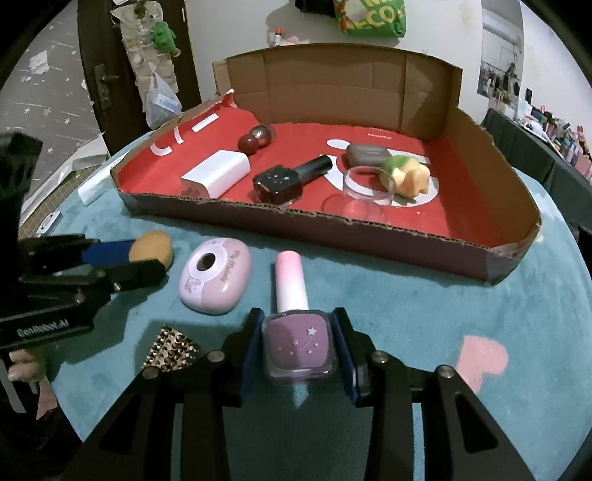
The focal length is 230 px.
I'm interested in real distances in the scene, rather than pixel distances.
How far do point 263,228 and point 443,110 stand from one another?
1.017ft

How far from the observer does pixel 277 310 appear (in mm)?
122

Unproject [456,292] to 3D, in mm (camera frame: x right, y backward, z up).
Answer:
(110, -126, -25)

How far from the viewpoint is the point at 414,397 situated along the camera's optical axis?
0.064 meters

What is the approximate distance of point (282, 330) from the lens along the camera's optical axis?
10.6 cm

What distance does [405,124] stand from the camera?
0.266 metres

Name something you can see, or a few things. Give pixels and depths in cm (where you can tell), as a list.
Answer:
- clear glass dish [367,183]
- purple nail polish bottle [299,343]: 10.1 cm
- cardboard tray [369,232]: 12.0 cm

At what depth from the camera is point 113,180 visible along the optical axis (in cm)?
16.6

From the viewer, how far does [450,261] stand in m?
0.119

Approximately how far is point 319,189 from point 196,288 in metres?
0.136

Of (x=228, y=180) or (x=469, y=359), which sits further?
(x=228, y=180)

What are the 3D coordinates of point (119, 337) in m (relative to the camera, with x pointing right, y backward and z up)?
(-0.130, -0.120, -0.059)

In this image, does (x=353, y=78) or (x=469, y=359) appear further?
(x=353, y=78)

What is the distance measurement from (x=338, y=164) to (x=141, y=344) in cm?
24.3

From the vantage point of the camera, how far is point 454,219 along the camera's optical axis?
16.4 cm

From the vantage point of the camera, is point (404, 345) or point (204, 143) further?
point (204, 143)

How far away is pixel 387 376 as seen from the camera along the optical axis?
65 mm

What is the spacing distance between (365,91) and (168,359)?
0.371 meters
